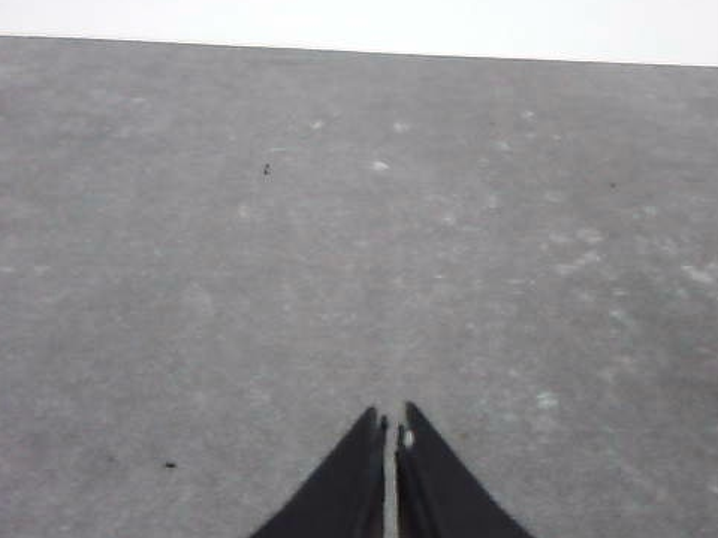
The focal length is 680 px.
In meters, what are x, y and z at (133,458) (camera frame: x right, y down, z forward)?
(-0.083, 0.070, 0.257)

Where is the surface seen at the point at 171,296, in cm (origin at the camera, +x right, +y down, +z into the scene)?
(-9.3, 1.4, 34.1)

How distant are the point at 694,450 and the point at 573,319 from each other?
0.088 m

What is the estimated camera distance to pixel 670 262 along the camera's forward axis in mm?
380

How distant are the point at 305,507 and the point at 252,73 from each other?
0.583m

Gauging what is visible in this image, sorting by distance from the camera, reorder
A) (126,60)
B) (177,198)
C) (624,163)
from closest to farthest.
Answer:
(177,198) < (624,163) < (126,60)

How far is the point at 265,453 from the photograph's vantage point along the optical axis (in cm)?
25.9

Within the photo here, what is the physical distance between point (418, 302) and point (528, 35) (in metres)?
0.443

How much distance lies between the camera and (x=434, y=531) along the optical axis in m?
0.083

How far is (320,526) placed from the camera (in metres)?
0.084

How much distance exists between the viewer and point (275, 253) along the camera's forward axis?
1.234 ft

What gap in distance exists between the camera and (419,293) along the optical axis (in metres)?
0.348

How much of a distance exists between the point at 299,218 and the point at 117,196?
0.114 m

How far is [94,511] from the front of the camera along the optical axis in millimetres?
238

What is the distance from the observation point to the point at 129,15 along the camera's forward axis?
676 mm

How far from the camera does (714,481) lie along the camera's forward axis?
0.828 ft

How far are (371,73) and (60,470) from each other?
48.4 cm

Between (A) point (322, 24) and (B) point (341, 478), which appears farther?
(A) point (322, 24)

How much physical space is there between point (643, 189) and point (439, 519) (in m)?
0.423

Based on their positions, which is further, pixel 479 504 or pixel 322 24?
pixel 322 24

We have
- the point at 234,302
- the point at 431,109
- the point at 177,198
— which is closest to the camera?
the point at 234,302

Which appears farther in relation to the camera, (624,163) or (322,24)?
(322,24)

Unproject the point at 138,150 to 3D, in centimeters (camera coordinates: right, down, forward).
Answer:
(-15.3, -8.3, 48.0)
